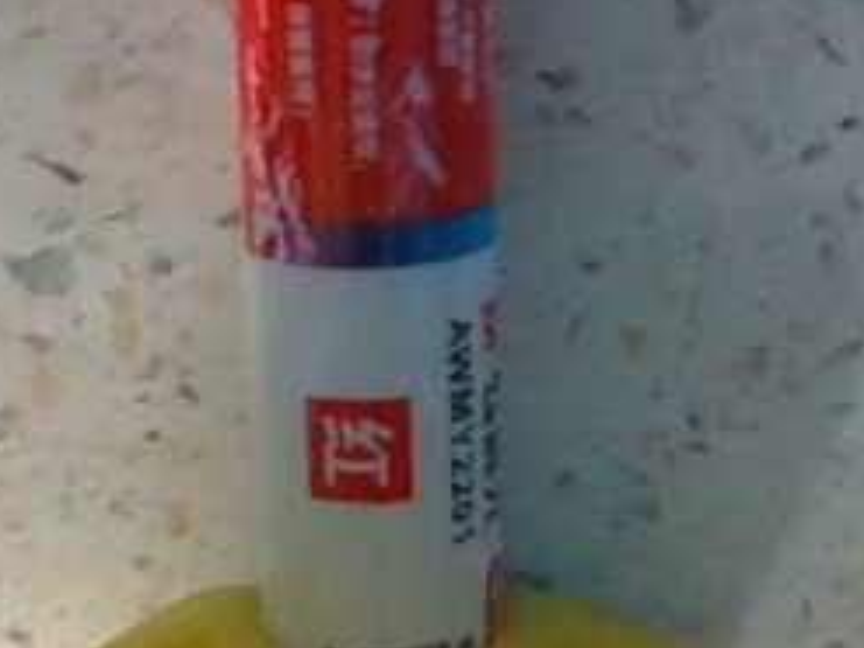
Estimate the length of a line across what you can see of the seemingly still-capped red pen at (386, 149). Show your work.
Real size ≈ 1.4 cm
Edges: (240, 152), (495, 147)
Size in the image = √((495 − 240)² + (152 − 147)²) = 255 px
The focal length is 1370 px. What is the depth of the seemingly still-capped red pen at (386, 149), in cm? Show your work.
Distance from the camera = focal length × real size ÷ size in the image = 1370 × 1.4 ÷ 255 = 7.5 cm
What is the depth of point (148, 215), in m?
0.093
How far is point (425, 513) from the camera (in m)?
0.077
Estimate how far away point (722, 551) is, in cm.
9.3
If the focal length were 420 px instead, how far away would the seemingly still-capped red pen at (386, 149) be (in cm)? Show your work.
Distance from the camera = focal length × real size ÷ size in the image = 420 × 1.4 ÷ 255 = 2.3 cm
